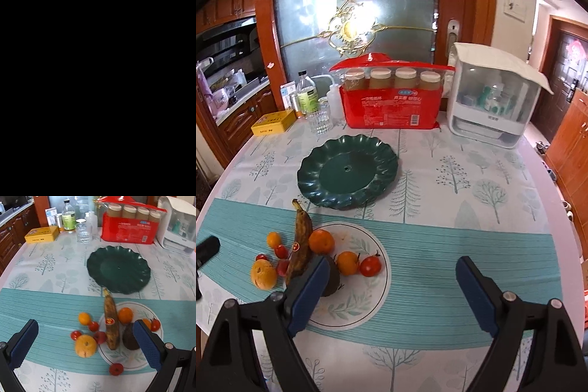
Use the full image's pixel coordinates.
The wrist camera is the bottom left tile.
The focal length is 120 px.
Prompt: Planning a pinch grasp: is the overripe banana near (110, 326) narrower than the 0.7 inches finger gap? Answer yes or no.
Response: No.

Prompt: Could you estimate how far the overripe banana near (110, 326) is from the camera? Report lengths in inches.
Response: Around 10.8 inches.

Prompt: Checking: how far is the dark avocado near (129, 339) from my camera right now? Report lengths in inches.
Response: Around 9.3 inches.

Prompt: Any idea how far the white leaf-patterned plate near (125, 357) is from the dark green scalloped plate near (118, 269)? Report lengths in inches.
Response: Around 11.9 inches.

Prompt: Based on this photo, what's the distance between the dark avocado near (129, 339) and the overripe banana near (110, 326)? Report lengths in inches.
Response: Around 2.3 inches.

